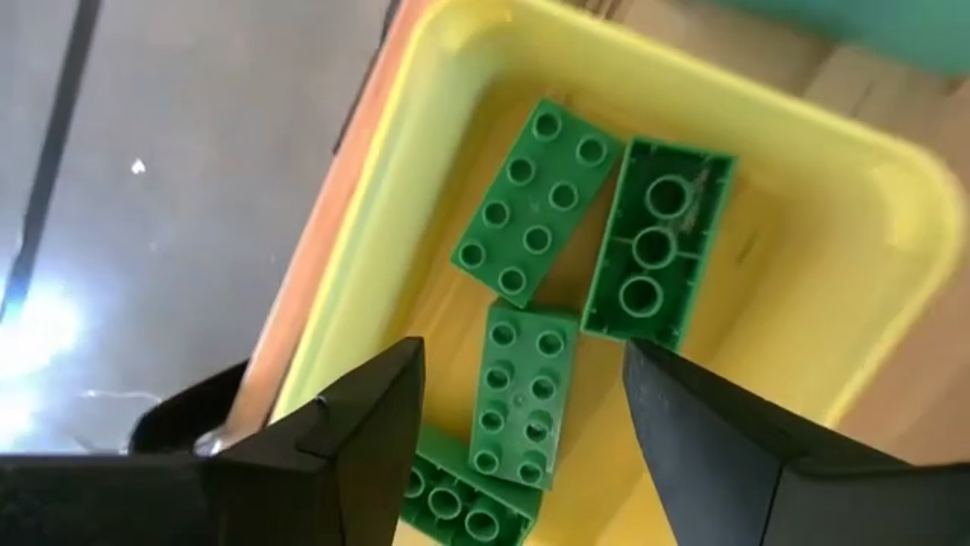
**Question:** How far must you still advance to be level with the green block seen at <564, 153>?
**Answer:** 63 mm

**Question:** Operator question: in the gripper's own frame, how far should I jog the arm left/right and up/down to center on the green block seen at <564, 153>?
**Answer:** right: 14 mm; up: 39 mm

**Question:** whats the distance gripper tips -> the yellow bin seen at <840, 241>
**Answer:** 100 mm

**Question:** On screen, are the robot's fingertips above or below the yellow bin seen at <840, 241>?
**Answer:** below

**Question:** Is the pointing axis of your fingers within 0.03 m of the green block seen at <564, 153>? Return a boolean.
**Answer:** false

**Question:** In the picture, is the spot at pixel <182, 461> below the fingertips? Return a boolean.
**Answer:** true

